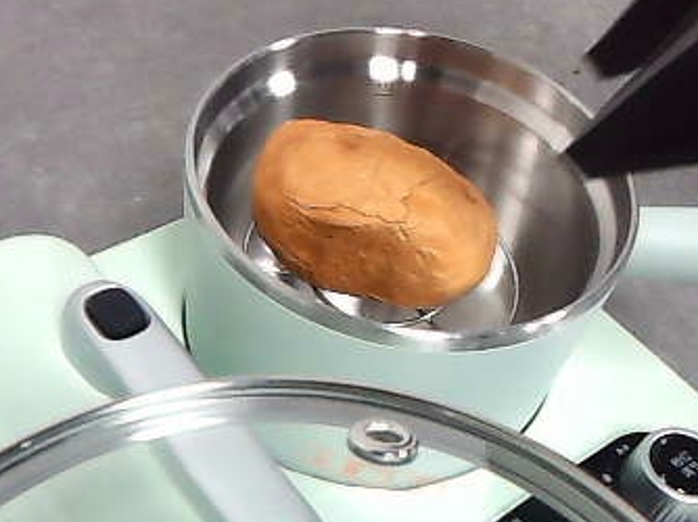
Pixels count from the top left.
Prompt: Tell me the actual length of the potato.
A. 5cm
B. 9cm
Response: B

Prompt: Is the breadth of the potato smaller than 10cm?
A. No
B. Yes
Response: B

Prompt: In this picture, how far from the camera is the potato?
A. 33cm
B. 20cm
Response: A

